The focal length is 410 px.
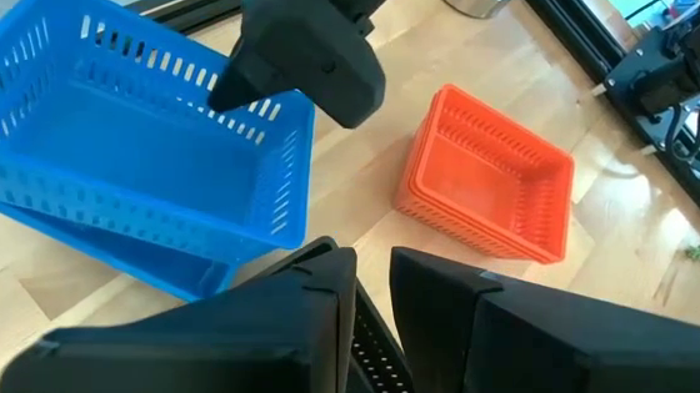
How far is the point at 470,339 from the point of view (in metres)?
0.061

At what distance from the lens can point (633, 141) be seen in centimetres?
57.1

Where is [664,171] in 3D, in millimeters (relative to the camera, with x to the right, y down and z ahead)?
(438, -35, 575)

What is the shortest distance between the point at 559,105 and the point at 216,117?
443 mm

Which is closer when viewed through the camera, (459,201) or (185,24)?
(185,24)

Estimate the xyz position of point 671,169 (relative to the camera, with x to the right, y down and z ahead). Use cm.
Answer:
(44.4, -3.8, 57.0)

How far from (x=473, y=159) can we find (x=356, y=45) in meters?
0.297

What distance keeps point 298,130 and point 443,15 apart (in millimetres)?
324

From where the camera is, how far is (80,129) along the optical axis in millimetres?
263

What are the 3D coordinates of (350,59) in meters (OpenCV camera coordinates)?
(0.000, -0.056, 0.164)

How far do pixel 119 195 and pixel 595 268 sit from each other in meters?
0.485

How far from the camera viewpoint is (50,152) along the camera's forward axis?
0.810ft

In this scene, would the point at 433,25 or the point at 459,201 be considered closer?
the point at 459,201

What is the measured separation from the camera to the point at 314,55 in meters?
0.165

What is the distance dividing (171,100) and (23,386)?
28.4 centimetres

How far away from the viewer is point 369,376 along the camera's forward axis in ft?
0.990

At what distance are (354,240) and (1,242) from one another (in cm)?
26.1

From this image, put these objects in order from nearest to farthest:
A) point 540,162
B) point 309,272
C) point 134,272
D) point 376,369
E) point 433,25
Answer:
point 309,272 → point 134,272 → point 376,369 → point 540,162 → point 433,25

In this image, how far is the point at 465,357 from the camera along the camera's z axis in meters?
0.061

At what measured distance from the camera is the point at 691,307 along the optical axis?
50.9 centimetres

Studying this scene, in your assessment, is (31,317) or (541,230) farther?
(541,230)

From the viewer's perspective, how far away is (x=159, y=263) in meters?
0.270

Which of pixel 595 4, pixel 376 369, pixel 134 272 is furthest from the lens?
pixel 595 4
